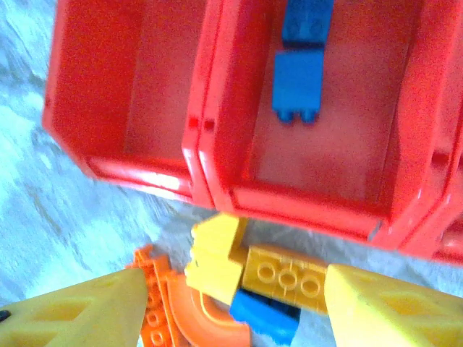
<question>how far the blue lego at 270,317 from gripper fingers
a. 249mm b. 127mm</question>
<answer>b</answer>
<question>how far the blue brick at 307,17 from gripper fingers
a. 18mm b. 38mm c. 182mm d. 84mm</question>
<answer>c</answer>
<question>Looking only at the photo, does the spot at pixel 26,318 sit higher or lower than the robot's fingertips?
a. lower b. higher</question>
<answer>a</answer>
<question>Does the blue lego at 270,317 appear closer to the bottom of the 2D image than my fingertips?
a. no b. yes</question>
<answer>b</answer>
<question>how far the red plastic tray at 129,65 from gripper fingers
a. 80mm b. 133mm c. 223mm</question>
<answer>c</answer>
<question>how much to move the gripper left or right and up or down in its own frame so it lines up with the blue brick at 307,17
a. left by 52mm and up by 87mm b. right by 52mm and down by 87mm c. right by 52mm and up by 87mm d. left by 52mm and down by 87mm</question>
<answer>c</answer>
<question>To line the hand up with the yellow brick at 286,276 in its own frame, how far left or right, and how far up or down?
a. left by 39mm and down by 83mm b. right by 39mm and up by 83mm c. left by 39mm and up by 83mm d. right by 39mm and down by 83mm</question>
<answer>d</answer>
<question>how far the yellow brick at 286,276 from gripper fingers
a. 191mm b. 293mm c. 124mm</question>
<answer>c</answer>
